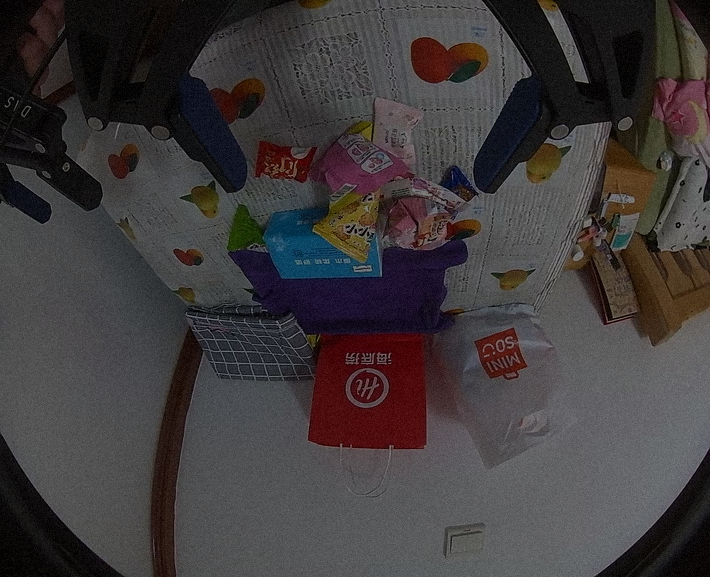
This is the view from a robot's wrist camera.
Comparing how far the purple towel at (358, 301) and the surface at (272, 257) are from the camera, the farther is the purple towel at (358, 301).
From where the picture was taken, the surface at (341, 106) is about 26.0 centimeters away.
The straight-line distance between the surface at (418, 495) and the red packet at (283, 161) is 65.3 centimeters.
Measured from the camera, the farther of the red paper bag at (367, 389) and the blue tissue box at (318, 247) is the red paper bag.
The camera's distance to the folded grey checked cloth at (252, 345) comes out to 61.9 centimeters.
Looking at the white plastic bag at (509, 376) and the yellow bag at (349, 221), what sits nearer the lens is the yellow bag.
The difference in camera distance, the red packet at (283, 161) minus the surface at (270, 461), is -22.7 centimeters.
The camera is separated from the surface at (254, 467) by 50.8 centimeters.
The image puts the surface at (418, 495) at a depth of 41.8 centimeters.
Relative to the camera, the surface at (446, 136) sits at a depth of 27.4 centimeters.
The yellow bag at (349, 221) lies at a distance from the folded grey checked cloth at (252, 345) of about 47.8 centimeters.
